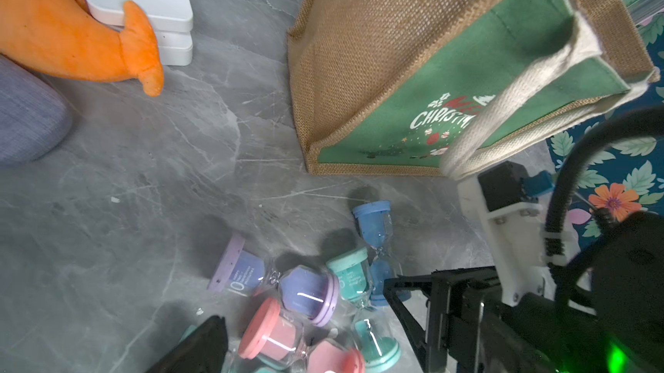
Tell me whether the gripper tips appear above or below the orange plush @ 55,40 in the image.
The gripper tips appear below the orange plush @ 55,40 in the image.

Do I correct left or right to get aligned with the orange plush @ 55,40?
For the orange plush @ 55,40, it's left.

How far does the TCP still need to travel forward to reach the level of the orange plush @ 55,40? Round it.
Estimated 0.13 meters.

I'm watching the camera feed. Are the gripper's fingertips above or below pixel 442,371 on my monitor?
The gripper's fingertips appear above pixel 442,371 in the image.

